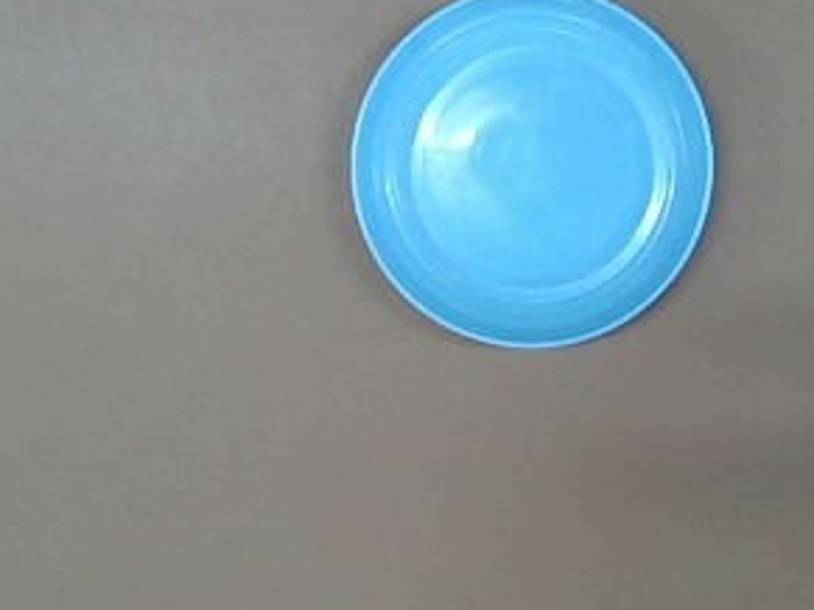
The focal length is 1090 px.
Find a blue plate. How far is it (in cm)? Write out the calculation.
Location: (532, 160)
Edges: (353, 166), (711, 166)
Size in pixels = 711 - 353 = 358 px
Physical size: about 19.9 cm
Distance = focal length * physical size / size in pixels = 1090 * 19.9 / 358 = 60.6 cm
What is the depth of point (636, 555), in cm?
64.6
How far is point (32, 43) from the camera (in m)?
0.629
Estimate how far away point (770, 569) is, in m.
0.644
